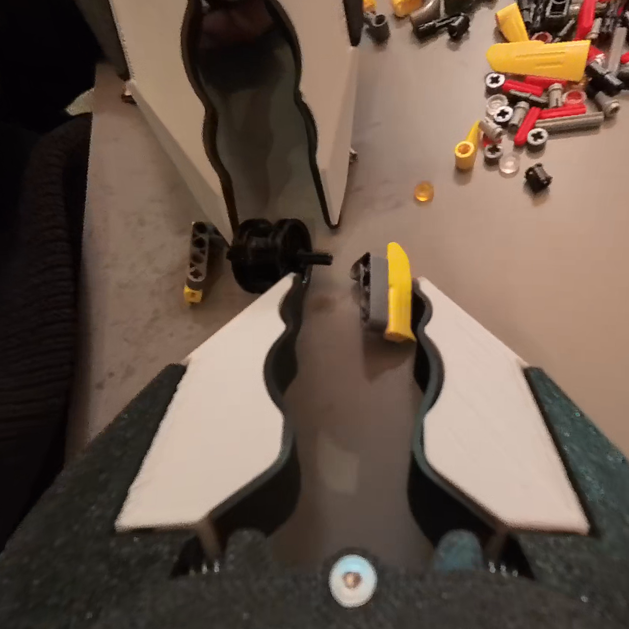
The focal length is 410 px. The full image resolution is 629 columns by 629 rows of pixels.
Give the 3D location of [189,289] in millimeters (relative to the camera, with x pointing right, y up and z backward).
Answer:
(-53, 11, -188)

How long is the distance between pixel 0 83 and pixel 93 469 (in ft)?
1.024

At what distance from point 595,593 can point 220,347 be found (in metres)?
0.084

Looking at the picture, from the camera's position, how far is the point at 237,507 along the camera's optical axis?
2.60 inches

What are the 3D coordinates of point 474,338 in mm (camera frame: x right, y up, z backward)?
(40, -6, -98)

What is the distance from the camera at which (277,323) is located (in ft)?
0.355

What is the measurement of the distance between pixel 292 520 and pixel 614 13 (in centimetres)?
22.7

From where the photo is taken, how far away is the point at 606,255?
0.435ft

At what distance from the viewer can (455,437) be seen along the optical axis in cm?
7.3

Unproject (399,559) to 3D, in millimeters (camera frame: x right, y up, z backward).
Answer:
(29, -82, -133)

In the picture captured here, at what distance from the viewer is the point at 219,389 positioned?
0.089 m

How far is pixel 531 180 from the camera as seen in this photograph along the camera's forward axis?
147 mm

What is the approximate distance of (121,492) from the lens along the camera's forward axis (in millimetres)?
70

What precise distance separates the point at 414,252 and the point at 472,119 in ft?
0.209

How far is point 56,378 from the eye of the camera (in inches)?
7.70

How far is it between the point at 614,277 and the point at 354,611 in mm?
135

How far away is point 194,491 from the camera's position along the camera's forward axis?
0.226 feet
